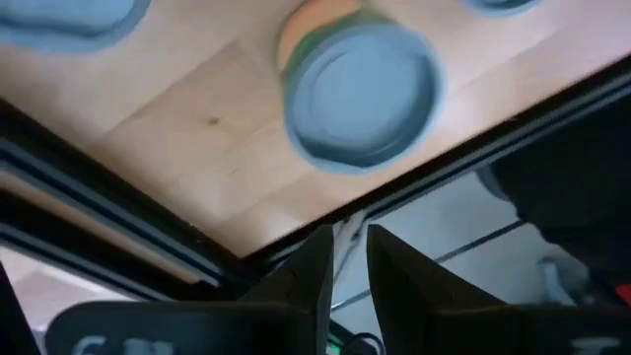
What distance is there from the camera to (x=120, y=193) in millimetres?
188

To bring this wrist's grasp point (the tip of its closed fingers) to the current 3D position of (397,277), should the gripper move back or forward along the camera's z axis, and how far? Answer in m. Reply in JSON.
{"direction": "back", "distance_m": 0.036}

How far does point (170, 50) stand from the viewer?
14.8cm

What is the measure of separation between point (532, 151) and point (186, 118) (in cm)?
25.7

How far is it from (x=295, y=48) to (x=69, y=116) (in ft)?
0.39

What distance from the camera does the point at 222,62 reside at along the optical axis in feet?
0.51

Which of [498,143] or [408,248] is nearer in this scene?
[408,248]

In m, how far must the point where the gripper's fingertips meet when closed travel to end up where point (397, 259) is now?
0.03

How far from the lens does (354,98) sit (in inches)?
7.12

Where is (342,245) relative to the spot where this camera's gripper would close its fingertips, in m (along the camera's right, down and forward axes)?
(0.007, 0.027, 0.118)

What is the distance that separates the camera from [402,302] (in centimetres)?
7.1

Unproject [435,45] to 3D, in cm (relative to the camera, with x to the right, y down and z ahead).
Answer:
(6.2, -7.2, 16.9)

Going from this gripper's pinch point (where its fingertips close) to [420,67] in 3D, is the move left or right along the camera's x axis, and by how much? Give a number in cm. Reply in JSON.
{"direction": "right", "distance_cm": 4.5}

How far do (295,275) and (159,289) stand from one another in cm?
21.6

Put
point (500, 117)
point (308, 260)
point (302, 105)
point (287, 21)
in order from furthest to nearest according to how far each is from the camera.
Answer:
point (500, 117), point (302, 105), point (287, 21), point (308, 260)

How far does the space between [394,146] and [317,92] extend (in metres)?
0.06

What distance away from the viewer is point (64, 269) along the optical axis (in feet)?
0.67

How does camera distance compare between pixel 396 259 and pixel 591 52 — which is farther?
pixel 591 52

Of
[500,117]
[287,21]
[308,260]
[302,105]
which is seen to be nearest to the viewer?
[308,260]

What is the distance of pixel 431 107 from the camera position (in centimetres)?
18.6

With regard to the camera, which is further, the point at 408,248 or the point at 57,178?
the point at 57,178

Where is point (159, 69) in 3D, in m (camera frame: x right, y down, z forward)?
(-0.077, -0.054, 0.153)

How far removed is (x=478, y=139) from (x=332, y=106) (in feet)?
0.38

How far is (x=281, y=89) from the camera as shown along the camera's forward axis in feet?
0.56

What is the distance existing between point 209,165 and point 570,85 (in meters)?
0.24

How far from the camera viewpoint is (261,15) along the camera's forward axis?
0.473 feet

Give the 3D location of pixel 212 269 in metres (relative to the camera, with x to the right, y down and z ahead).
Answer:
(-0.079, 0.066, 0.237)
